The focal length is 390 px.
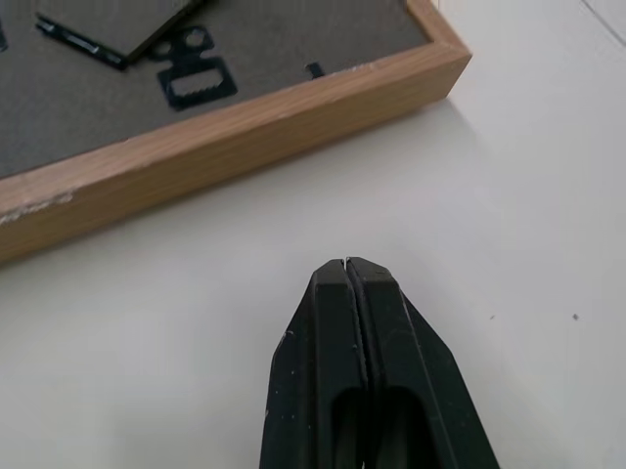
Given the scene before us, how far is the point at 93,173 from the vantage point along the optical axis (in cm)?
10.8

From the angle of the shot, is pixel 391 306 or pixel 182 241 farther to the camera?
pixel 182 241

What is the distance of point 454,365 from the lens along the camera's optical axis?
6.5cm

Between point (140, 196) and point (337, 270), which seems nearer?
point (337, 270)

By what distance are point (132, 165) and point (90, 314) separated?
47 mm

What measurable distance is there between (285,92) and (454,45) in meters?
0.07

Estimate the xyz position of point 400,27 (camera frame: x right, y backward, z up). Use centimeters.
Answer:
(3.5, -14.7, 7.9)

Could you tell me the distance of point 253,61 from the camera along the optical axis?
13.6 centimetres

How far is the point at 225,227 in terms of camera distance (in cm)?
13.0

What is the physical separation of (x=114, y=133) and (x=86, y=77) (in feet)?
0.09

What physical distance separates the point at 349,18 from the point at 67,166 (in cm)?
11.3

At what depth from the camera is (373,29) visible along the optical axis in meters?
0.15

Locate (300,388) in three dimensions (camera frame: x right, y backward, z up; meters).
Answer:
(-0.001, -0.060, -0.024)

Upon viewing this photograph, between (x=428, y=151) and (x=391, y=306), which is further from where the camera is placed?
(x=428, y=151)

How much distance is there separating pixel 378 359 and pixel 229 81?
10.8 cm

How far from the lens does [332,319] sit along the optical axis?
0.07 metres

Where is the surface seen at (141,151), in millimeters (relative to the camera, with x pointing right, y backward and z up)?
(-49, -113, 24)

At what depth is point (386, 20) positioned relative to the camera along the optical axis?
0.487ft

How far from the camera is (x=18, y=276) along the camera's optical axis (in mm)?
118

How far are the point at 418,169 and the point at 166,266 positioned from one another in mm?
98

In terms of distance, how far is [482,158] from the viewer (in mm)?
154
